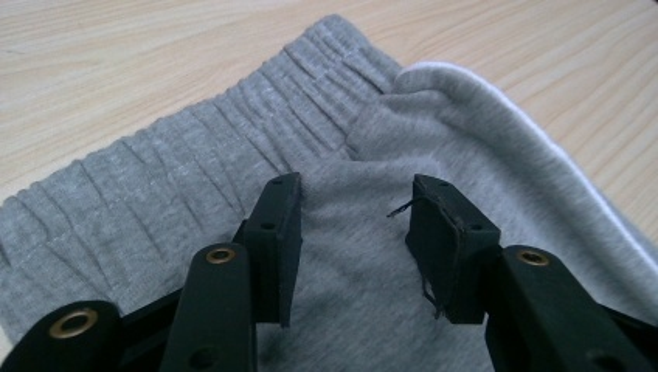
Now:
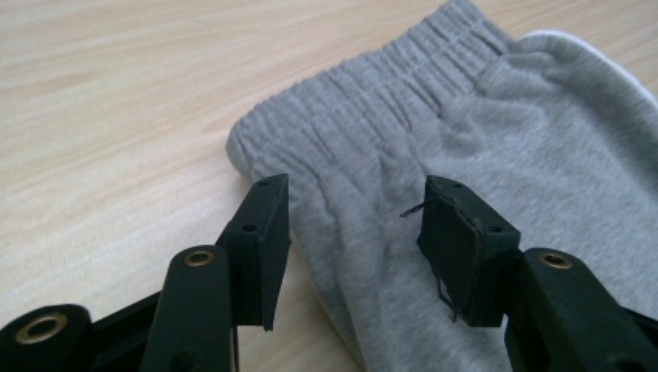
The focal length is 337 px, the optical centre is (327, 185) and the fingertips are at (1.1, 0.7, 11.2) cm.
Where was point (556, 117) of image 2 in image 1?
[459, 171]
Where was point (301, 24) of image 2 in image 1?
[158, 49]
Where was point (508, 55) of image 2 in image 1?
[387, 95]
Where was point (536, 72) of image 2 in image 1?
[426, 114]
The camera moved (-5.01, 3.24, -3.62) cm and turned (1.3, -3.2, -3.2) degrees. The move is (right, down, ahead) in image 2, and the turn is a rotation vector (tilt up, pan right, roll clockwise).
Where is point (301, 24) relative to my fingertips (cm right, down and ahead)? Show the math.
In image 1: (158, 49)
Lens distortion: small
Corrected for the turn = (158, 49) rotated by (-1.3, 3.2, 3.2) degrees = (190, 53)
Parallax in x = 190 − 301 = -111 px
Pixels from centre = 190 − 327 = -137 px
Depth = (focal length × move right − pixels from centre × move ahead) ÷ parallax = (337 × (-5.01) − (-137) × (-3.62)) ÷ (-111) = (-1688.37 − 495.94) ÷ (-111) = -2184.31 ÷ (-111) = 19.7 cm
Right of the camera = (x − centre x) × depth ÷ focal length = (301 − 327) × 19.7 ÷ 337 = -1.5 cm
Down from the camera = (y − centre y) × depth ÷ focal length = (24 − 185) × 19.7 ÷ 337 = -9.4 cm
From the fingertips = (right, down, depth) − fingertips = (-1.5, -9.4, 19.7) − (1.1, 0.7, 11.2) = (-2.6, -10.1, 8.5) cm
Would the fingertips close on that exact spot? no
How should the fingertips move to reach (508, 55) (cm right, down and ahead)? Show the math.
In image 1: (387, 95)
Lens distortion: small
Corrected for the turn = (387, 95) rotated by (-1.3, 3.2, 3.2) degrees = (411, 106)
Parallax in x = 411 − 508 = -97 px
Pixels from centre = 411 − 327 = 84 px
Depth = (focal length × move right − pixels from centre × move ahead) ÷ parallax = (337 × (-5.01) − 84 × (-3.62)) ÷ (-97) = (-1688.37 − (-304.08)) ÷ (-97) = -1384.29 ÷ (-97) = 14.3 cm
Right of the camera = (x − centre x) × depth ÷ focal length = (508 − 327) × 14.3 ÷ 337 = 7.7 cm
Down from the camera = (y − centre y) × depth ÷ focal length = (55 − 185) × 14.3 ÷ 337 = -5.5 cm
From the fingertips = (right, down, depth) − fingertips = (7.7, -5.5, 14.3) − (1.1, 0.7, 11.2) = (6.6, -6.2, 3.1) cm
Would the fingertips close on that exact spot? no
